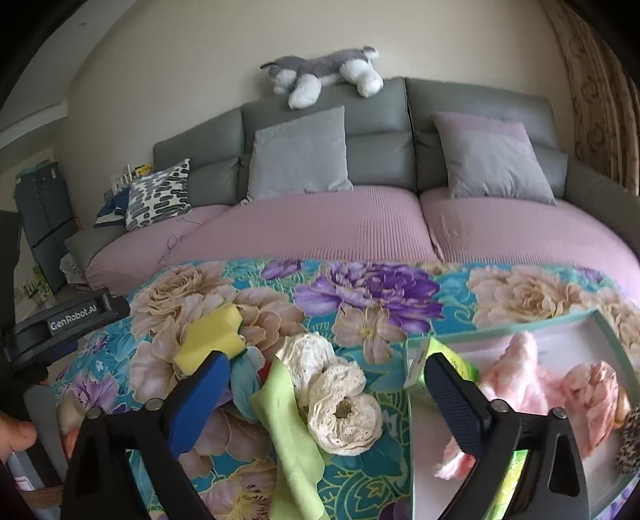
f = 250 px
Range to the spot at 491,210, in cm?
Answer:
52.7 centimeters
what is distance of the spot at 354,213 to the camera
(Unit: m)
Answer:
0.591 meters
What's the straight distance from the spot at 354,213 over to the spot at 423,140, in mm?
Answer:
544 millimeters
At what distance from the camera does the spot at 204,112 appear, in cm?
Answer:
115.7 centimeters
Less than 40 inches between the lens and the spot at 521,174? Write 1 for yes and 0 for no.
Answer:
1
